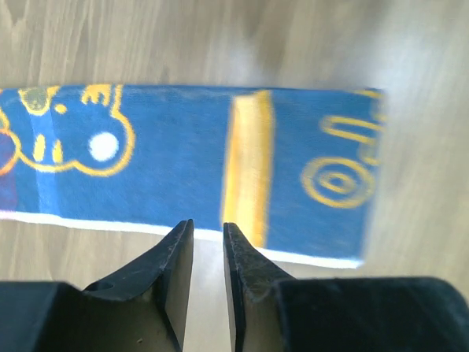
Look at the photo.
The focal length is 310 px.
Query: How close are the fingertips to the mustard-and-navy towel at x=278, y=163, distance-wise?
A. 8.4 inches B. 4.3 inches
Result: B.
